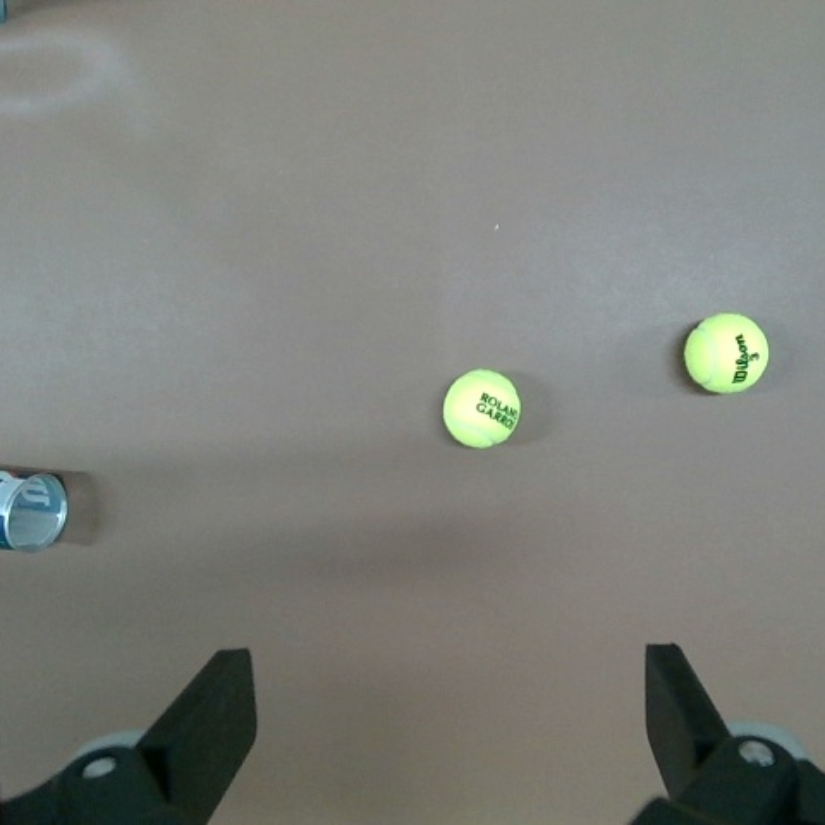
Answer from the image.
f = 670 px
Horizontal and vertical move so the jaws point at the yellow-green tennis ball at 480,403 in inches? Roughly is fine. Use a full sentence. To line the gripper up with the yellow-green tennis ball at 480,403, it should move 0 inches to the right and 1 inch up.
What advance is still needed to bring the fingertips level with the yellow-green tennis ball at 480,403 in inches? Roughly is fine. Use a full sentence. The forward distance from the fingertips along the gripper's axis to the yellow-green tennis ball at 480,403 is 16 inches.
